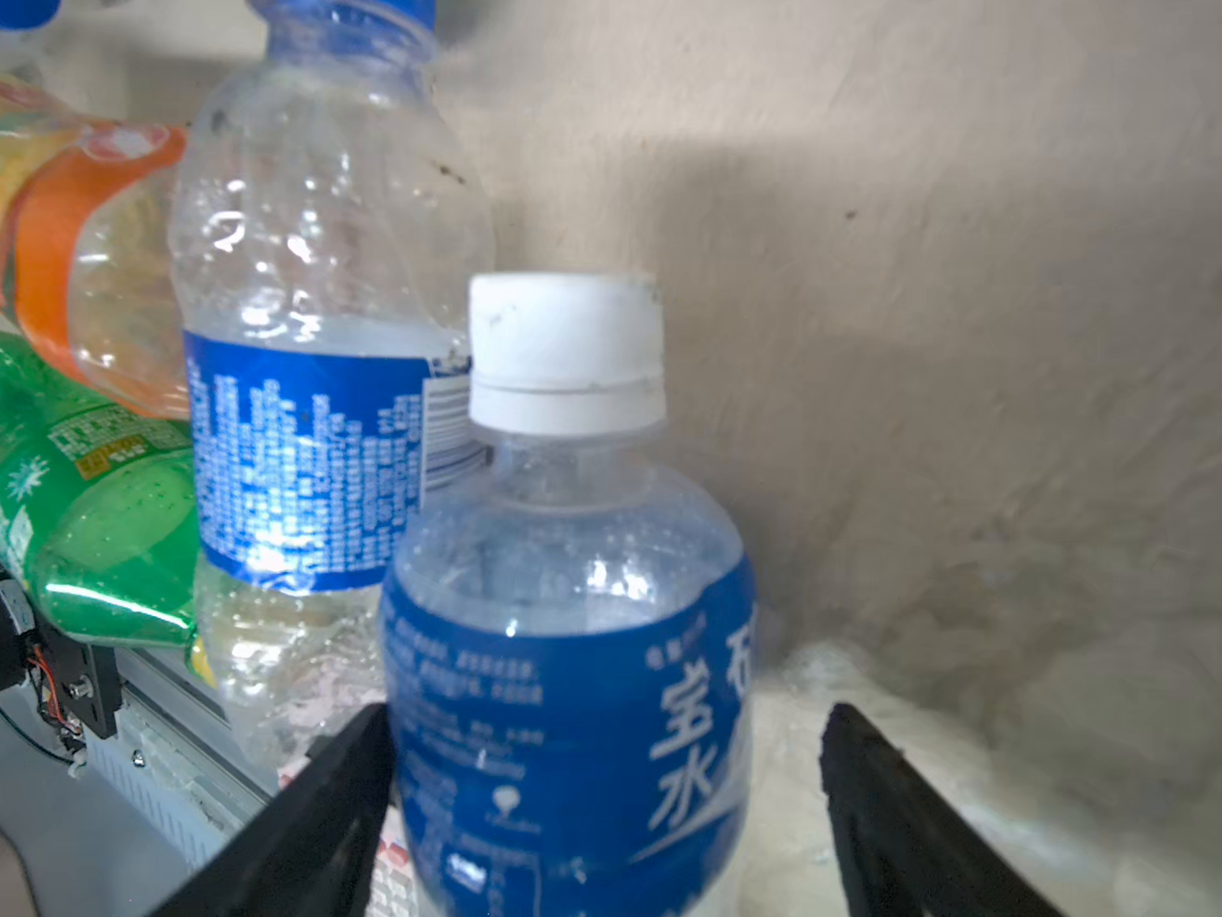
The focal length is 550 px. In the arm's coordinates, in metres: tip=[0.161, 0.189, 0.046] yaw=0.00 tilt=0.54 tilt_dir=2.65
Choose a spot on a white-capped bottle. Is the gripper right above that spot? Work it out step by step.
White-capped bottle: pixel (566, 638)
Spot straight below the gripper: (614, 743)
Offset right in the picture ≈ 0.004 m
Offset up in the picture ≈ 0.031 m
Picture right, in the arm's axes = (cos(yaw), sin(yaw)) = (cos(0.00), sin(0.00)) = (1.000, 0.000)
Picture up, in the arm's axes = (-sin(yaw), cos(yaw)) = (0.000, 1.000)
Move = offset right * picture right + offset up * picture up = 0.004 * (1.000, 0.000) + 0.031 * (0.000, 1.000) = (0.004, 0.031) m
Goal = tip + move = (0.161, 0.189) + (0.004, 0.031) = (0.165, 0.220) m
Length of the move = sqrt(0.004^2 + 0.031^2) = 0.031 m
Lined up (within 0.02 m)? 0.031 >= 0.02, so no
